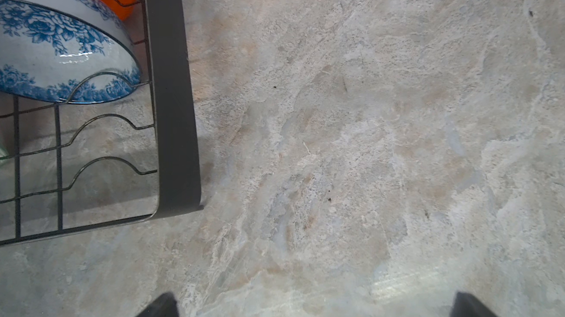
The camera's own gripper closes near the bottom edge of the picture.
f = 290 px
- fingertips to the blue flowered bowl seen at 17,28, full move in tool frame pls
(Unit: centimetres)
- 24.3 cm left / 6.2 cm up / 18.0 cm forward
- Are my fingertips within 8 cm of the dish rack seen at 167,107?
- no
